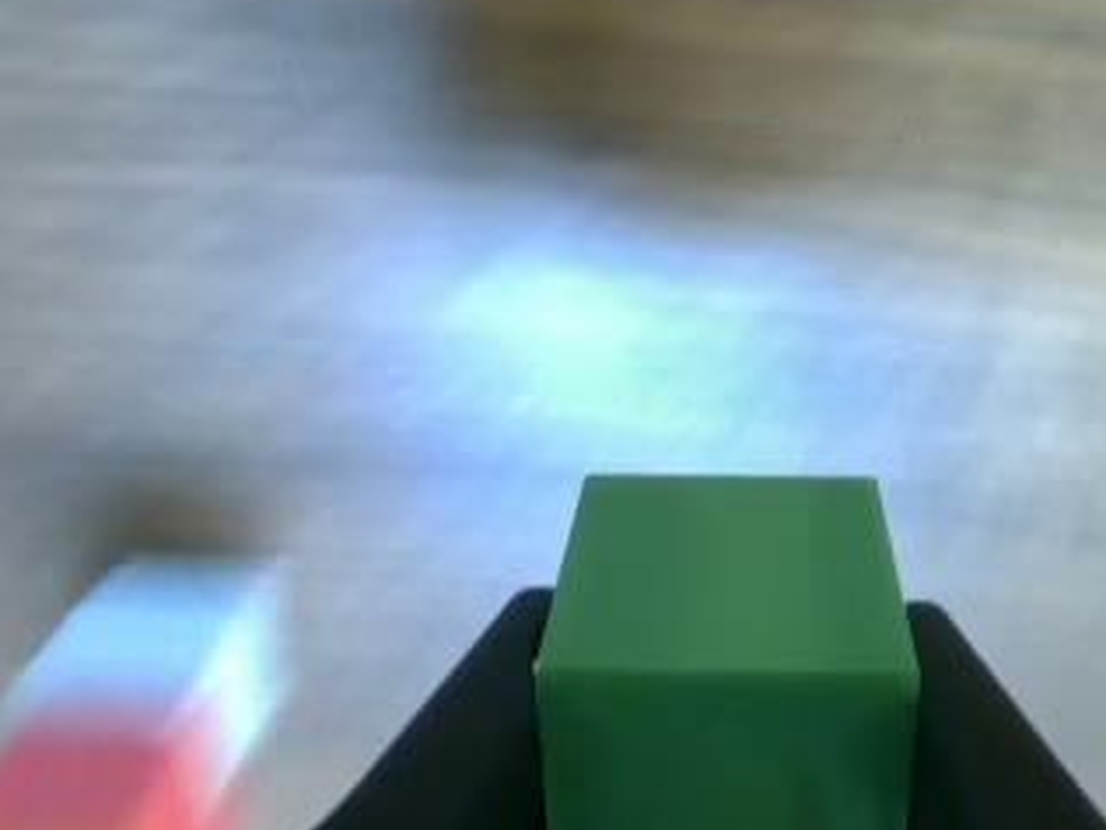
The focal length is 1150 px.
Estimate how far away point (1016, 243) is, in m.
0.168
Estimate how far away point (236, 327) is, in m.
0.170
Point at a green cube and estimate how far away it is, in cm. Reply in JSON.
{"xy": [729, 667], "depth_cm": 8.4}
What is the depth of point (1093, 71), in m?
0.159
